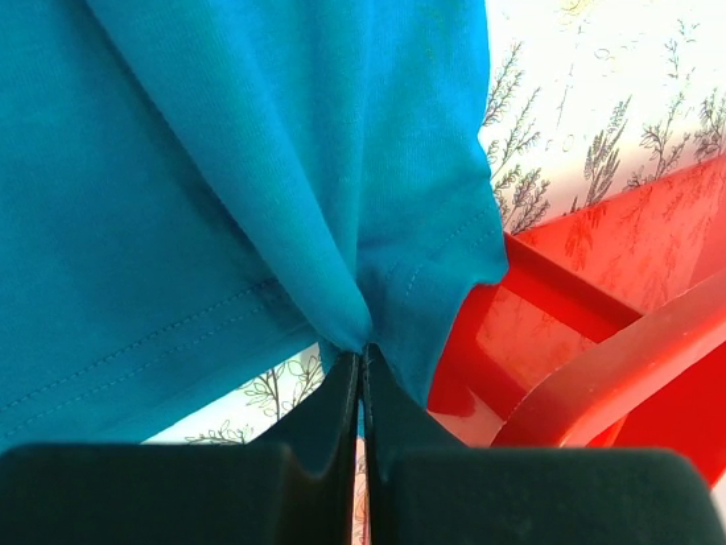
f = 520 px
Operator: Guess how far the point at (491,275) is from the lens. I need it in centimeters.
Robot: Close to 16.2 centimeters.
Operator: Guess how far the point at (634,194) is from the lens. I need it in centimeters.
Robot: Close to 23.2 centimeters.
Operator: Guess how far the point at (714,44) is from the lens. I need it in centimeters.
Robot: Close to 21.4 centimeters.
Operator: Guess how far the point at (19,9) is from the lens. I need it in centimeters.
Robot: Close to 8.3 centimeters.
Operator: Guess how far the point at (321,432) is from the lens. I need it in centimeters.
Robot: Close to 8.2 centimeters.
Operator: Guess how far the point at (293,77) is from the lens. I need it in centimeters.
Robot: Close to 11.3 centimeters.
